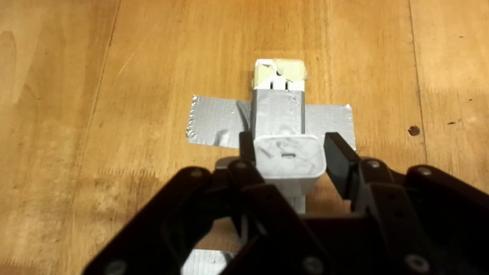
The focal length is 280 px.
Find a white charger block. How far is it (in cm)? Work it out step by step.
Pixel: (289, 154)
Edges: (289, 134), (291, 196)
Size in the image = sqrt((291 - 289)^2 + (196 - 134)^2) = 62 px
Real size ≈ 3.9 cm
Depth = focal length * real size / size in the image = 280 * 3.9 / 62 = 17.6 cm
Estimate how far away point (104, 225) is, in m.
0.241
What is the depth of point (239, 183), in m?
0.111
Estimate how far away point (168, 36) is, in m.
0.293
